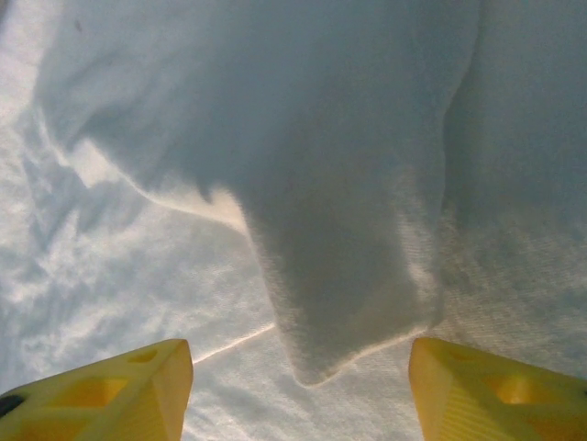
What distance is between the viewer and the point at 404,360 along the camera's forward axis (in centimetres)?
10.3

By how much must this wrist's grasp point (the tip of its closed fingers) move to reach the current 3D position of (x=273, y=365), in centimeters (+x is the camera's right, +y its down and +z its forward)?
(-0.9, 1.7, 3.8)

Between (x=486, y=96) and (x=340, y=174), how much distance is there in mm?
39

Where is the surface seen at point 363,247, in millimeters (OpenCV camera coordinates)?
(19, 6, 97)

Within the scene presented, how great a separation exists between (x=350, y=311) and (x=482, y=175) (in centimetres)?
4.8

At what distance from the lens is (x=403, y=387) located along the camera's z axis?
0.105 meters

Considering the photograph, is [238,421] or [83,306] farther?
[83,306]

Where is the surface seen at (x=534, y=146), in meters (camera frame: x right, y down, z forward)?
(0.051, -0.017, 0.076)

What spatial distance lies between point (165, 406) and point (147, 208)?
0.299 feet

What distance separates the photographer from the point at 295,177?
10.2 cm

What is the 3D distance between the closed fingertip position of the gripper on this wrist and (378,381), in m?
0.032

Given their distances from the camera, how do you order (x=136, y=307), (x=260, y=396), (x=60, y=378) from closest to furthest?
(x=60, y=378) → (x=260, y=396) → (x=136, y=307)

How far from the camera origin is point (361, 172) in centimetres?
9.6

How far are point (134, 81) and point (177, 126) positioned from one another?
0.091ft

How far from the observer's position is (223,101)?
0.116 meters

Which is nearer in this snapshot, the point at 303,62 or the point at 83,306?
the point at 303,62

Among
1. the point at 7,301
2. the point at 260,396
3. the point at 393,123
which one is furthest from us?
the point at 7,301

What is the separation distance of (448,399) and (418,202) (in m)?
0.044

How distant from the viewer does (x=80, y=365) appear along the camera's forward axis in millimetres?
217

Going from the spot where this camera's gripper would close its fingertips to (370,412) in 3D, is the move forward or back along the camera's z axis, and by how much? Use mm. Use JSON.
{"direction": "forward", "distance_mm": 21}

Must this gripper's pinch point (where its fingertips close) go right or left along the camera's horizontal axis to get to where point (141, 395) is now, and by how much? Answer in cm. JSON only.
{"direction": "left", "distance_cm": 3.0}

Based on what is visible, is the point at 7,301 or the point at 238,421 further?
the point at 7,301

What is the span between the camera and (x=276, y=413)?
136mm

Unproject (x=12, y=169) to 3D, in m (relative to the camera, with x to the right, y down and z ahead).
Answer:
(-0.163, -0.031, 0.205)

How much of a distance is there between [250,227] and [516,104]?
0.072 meters

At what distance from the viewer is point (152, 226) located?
150mm

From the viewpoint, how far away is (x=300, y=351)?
4.03 inches
